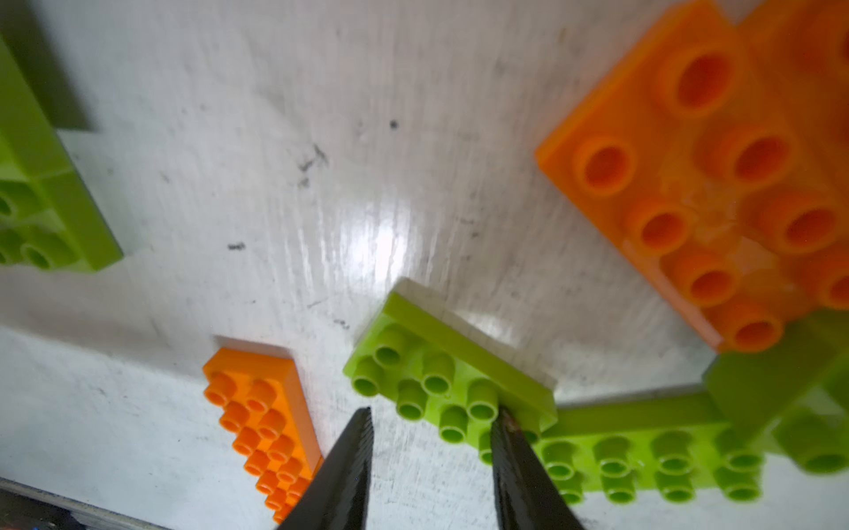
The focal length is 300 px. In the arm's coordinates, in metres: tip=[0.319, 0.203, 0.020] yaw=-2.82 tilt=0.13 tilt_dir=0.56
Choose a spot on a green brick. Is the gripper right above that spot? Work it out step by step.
Green brick: pixel (441, 389)
Going straight down, the gripper lands at: (430, 414)
Offset right in the picture ~ 0.003 m
Offset up in the picture ~ 0.016 m
Picture right, in the arm's axes = (cos(yaw), sin(yaw)) = (cos(-2.82), sin(-2.82)) = (-0.949, -0.316)
Picture up, in the arm's axes = (-sin(yaw), cos(yaw)) = (0.316, -0.949)
Move = offset right * picture right + offset up * picture up = 0.003 * (-0.949, -0.316) + 0.016 * (0.316, -0.949) = (0.002, -0.016) m
Target = tip + move = (0.319, 0.203) + (0.002, -0.016) = (0.321, 0.187) m
Length of the move = sqrt(0.002**2 + (-0.016)**2) = 0.016 m
Lined up (within 0.02 m)? 0.016 < 0.02, so yes
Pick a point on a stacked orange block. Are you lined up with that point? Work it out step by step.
Stacked orange block: pixel (717, 184)
Going straight down, the gripper lands at: (430, 414)
Offset right in the picture ~ 0.053 m
Offset up in the picture ~ 0.075 m
Picture right, in the arm's axes = (cos(yaw), sin(yaw)) = (cos(-2.82), sin(-2.82)) = (-0.949, -0.316)
Picture up, in the arm's axes = (-sin(yaw), cos(yaw)) = (0.316, -0.949)
Move = offset right * picture right + offset up * picture up = 0.053 * (-0.949, -0.316) + 0.075 * (0.316, -0.949) = (-0.027, -0.088) m
Target = tip + move = (0.319, 0.203) + (-0.027, -0.088) = (0.292, 0.115) m
Length of the move = sqrt((-0.027)**2 + (-0.088)**2) = 0.092 m
Lined up (within 0.02 m)? 0.092 >= 0.02, so no
